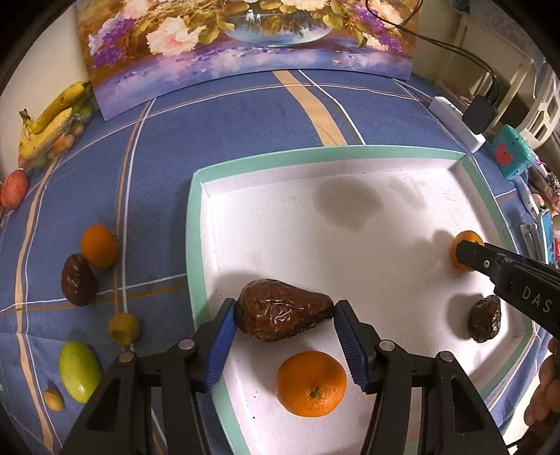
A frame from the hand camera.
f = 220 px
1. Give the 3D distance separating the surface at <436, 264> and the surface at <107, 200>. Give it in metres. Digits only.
0.308
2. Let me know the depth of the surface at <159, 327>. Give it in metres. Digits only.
0.122
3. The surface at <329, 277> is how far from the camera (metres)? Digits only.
0.139
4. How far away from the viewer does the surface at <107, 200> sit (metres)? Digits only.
0.156
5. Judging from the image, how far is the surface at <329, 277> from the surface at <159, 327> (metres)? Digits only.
0.122
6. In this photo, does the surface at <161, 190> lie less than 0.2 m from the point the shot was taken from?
yes
